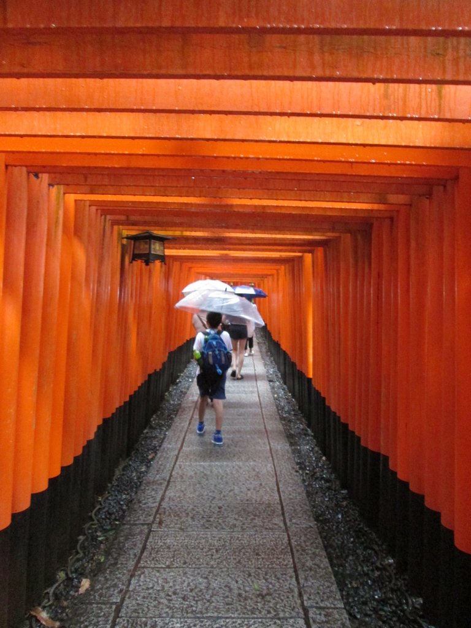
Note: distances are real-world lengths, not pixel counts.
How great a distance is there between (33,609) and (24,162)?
9.28 feet

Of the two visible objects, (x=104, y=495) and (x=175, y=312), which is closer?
(x=104, y=495)

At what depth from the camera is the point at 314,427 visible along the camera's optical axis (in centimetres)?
662

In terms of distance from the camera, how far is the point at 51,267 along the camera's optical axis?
3.01 m

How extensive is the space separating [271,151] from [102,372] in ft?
9.64

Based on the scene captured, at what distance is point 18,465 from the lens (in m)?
2.67

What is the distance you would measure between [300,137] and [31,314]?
6.33 ft

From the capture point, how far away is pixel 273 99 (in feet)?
6.44

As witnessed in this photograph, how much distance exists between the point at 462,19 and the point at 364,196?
1.87m

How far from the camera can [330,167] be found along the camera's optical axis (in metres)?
2.66

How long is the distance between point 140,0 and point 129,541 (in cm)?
371

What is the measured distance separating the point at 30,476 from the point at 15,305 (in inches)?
42.6

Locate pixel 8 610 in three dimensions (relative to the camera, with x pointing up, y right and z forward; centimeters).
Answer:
(-174, -134, 256)

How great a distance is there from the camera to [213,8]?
4.64ft

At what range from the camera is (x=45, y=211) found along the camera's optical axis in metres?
2.85

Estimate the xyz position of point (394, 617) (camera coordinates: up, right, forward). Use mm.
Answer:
(-1988, 1039, 2854)

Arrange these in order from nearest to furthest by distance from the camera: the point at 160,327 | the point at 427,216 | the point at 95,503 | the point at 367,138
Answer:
the point at 367,138
the point at 427,216
the point at 95,503
the point at 160,327

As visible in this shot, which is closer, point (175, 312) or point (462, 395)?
point (462, 395)

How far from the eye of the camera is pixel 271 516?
410cm

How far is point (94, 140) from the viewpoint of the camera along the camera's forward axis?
254 cm

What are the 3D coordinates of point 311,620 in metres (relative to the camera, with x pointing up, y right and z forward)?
(-1.94, 0.48, 2.76)

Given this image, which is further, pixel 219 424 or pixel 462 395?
pixel 219 424

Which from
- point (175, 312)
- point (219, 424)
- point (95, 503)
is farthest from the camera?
point (175, 312)
